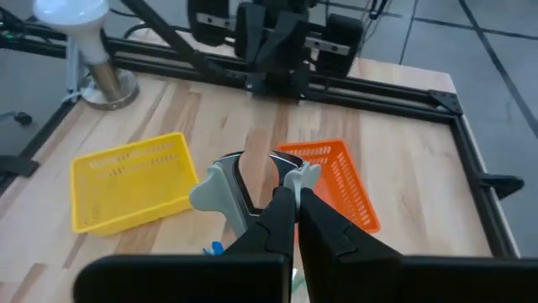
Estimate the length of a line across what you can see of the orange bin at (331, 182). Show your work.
Physical size ≈ 15.5 cm
Edge pixels: (308, 142), (380, 225)
Size in the image = √((380 − 308)² + (225 − 142)²) = 110 px
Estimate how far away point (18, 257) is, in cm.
34.3
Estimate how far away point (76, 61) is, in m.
0.488
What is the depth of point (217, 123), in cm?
50.5
